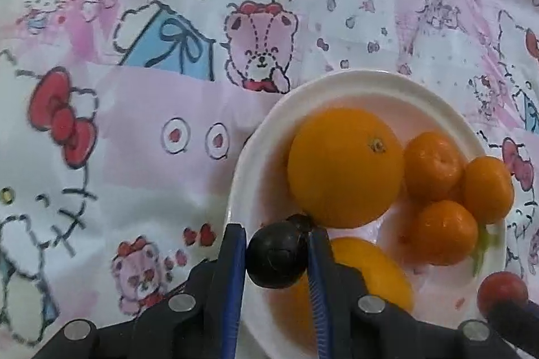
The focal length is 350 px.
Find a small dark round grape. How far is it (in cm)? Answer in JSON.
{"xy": [277, 250], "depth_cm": 11.0}
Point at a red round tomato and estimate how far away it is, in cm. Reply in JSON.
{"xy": [502, 286], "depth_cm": 14.5}
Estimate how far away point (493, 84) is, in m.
0.259
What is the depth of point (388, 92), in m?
0.209
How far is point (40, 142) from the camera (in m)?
0.136
